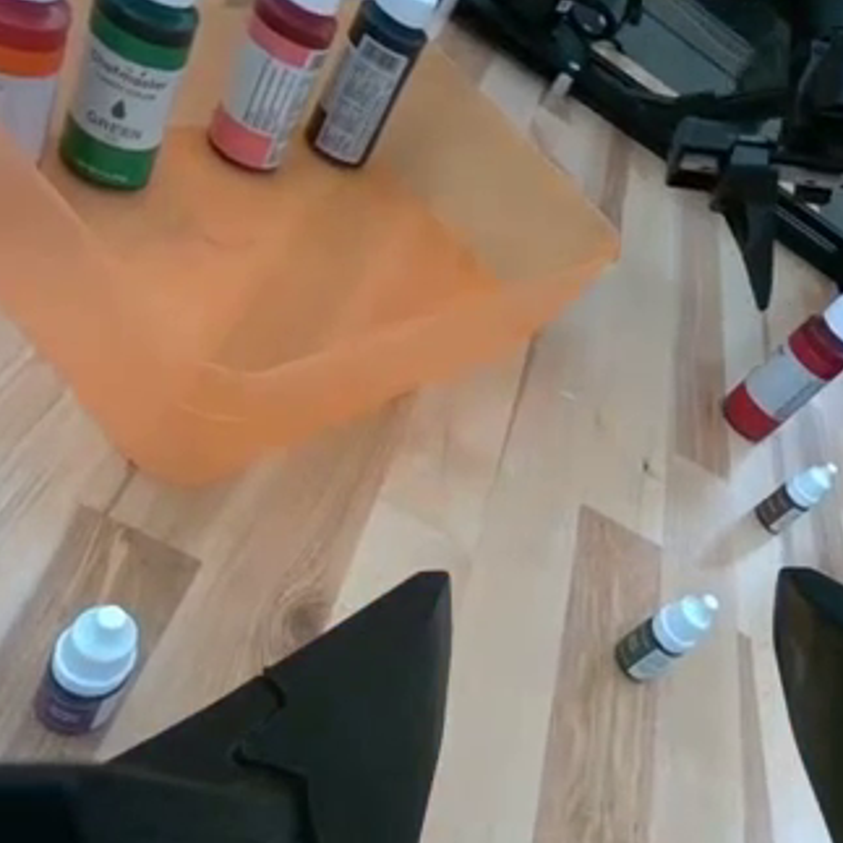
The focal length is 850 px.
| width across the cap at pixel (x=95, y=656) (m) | 0.024 |
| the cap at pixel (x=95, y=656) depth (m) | 0.198 |
